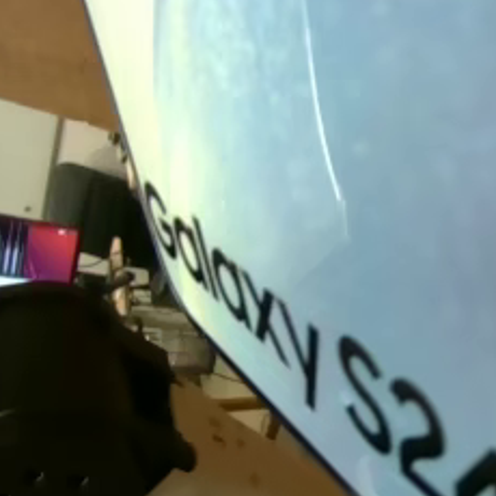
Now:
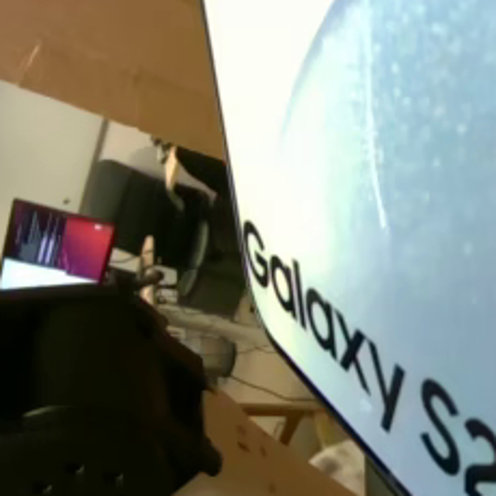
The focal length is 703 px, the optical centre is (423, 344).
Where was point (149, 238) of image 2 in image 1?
[116, 239]
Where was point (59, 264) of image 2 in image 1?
[25, 273]
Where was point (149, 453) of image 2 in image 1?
[117, 459]
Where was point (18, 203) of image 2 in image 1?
out of view
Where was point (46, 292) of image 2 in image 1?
out of view
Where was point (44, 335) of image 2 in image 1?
out of view
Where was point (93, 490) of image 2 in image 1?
out of view
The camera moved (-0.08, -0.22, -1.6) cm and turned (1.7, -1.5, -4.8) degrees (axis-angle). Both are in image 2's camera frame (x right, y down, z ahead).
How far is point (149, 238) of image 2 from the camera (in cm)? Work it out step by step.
Match in image 1: (116, 239)
Lens distortion: small
Without the rotation = (116, 239) rotated by (-1.7, 1.5, 4.8) degrees = (148, 237)
Disparity in x = 148 - 149 = -1 px, too small to triangulate
Depth ≈ 325.9 cm
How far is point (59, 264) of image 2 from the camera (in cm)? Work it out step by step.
Match in image 1: (25, 273)
Lens distortion: small
Without the rotation = (25, 273) rotated by (-1.7, 1.5, 4.8) degrees = (56, 263)
Disparity in x = 56 - 59 = -3 px, too small to triangulate
Depth ≈ 288.6 cm
